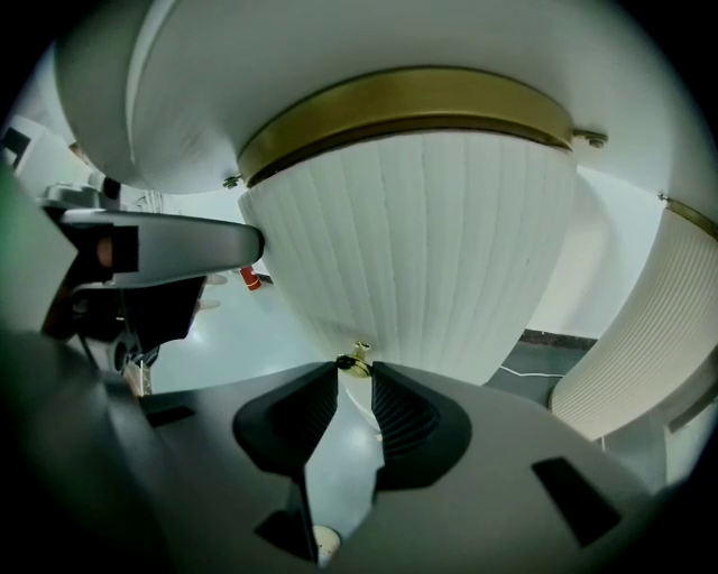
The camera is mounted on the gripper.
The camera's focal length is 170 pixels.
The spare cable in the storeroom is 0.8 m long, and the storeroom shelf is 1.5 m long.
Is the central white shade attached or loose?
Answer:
Attached to its brass-coloured rim
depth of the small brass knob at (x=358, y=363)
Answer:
From the lens, the small brass knob at (x=358, y=363) is about 11 centimetres away.
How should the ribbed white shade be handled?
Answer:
Touch it gently and avoid squeezing or knocking it, as it could be fragile.
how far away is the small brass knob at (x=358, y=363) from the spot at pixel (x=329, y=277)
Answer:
Measured point to point, the spot at pixel (x=329, y=277) and the small brass knob at (x=358, y=363) are 6 centimetres apart.
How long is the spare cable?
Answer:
The spare cable is 0.8 m long.
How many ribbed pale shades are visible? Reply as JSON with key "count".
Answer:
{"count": 2}
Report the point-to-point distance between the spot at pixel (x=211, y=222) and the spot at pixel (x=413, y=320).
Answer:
distance from the spot at pixel (x=211, y=222) to the spot at pixel (x=413, y=320) is roughly 12 centimetres
